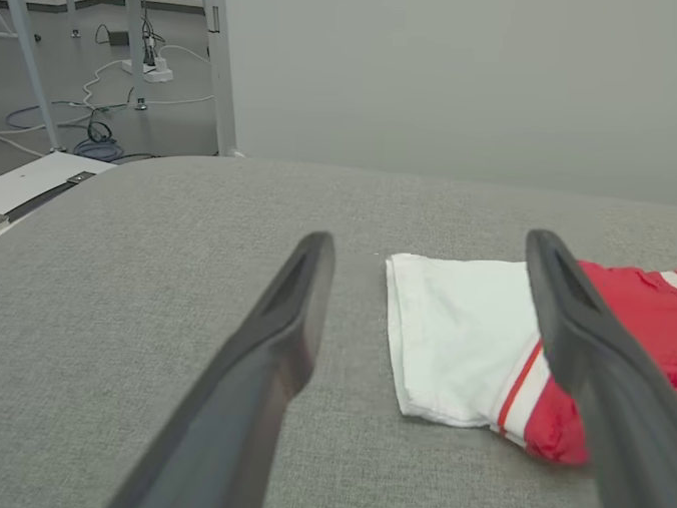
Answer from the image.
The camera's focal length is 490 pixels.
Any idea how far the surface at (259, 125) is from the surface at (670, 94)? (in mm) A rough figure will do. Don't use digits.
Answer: Five hundred ninety-four millimetres
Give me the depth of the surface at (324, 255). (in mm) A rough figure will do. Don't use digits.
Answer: One hundred millimetres
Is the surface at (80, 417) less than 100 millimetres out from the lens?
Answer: No
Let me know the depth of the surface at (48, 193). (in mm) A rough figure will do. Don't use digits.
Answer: Eight hundred eighteen millimetres
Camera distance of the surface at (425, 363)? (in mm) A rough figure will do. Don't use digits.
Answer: Two hundred sixty-seven millimetres
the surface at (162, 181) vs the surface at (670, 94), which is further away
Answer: The surface at (670, 94)
